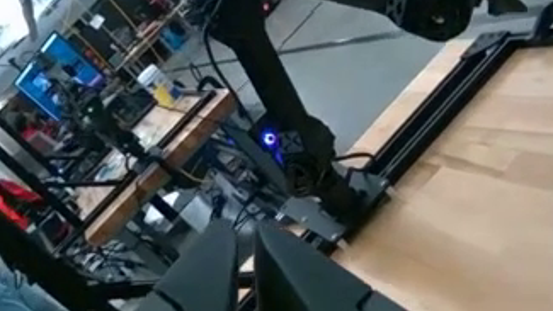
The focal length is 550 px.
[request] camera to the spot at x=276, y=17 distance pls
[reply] 6.41 m
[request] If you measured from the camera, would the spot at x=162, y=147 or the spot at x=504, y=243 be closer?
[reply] the spot at x=504, y=243
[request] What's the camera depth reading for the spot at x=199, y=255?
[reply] 0.09 m
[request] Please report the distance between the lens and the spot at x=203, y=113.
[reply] 2.10 m
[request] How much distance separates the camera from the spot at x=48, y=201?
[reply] 2.00 m
